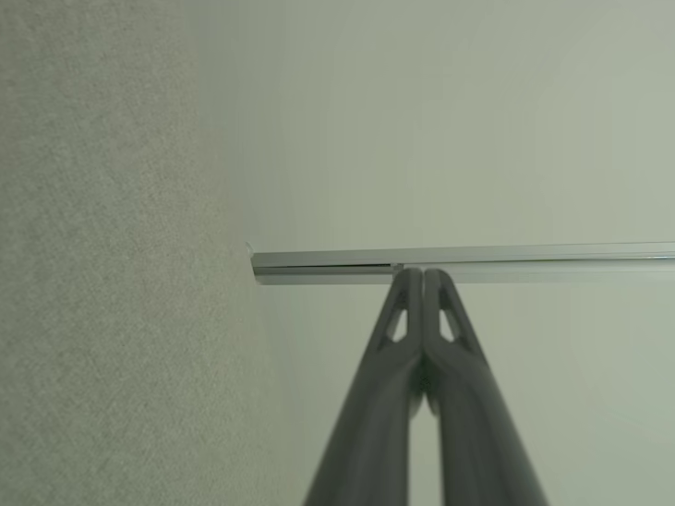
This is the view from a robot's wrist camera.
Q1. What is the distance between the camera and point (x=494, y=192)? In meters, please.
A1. about 0.620m

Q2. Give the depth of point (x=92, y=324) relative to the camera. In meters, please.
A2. about 0.236m

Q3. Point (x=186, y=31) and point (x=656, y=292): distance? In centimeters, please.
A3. about 69.3cm

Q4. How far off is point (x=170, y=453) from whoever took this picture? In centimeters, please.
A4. about 28.8cm

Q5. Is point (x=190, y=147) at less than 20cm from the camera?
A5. no

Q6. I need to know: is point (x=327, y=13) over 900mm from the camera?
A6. no

